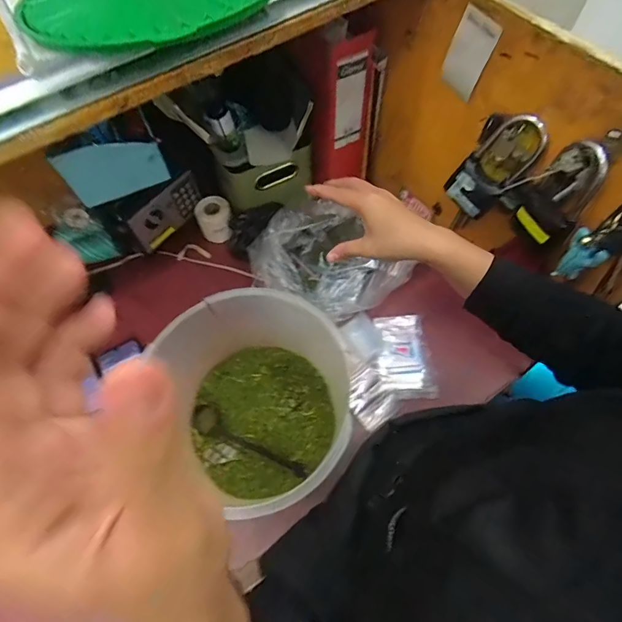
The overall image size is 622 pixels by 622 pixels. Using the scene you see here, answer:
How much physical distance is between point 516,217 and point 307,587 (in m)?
0.532

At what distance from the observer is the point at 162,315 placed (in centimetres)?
75.3

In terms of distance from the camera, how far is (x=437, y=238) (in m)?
0.419

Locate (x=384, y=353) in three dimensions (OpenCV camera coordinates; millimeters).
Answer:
(127, 74, 679)

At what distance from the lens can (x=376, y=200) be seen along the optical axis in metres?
0.434

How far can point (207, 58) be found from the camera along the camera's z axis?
1.217 ft

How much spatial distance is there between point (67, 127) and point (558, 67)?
0.474 m

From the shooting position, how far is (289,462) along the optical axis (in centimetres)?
50.3

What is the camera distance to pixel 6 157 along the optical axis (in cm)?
33.5

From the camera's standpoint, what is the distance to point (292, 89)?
62.7 centimetres

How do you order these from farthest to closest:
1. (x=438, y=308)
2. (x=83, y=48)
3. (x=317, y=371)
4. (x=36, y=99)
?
(x=438, y=308) → (x=317, y=371) → (x=36, y=99) → (x=83, y=48)

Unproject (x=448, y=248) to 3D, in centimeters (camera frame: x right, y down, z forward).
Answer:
(14.6, -6.7, 41.6)

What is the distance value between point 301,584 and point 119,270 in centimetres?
59.6

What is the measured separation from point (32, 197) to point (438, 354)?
2.517ft

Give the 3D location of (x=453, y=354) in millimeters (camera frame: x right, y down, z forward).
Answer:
(241, 74, 665)

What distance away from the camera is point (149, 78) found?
36.1 centimetres

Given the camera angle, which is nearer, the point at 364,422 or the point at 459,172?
the point at 459,172

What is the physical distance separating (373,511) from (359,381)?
0.994ft

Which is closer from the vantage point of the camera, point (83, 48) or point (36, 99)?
point (83, 48)

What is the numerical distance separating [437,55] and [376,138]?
21.6 centimetres

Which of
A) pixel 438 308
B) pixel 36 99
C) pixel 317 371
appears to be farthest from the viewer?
pixel 438 308

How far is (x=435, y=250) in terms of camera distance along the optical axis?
42.1 cm

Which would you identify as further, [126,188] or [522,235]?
[126,188]
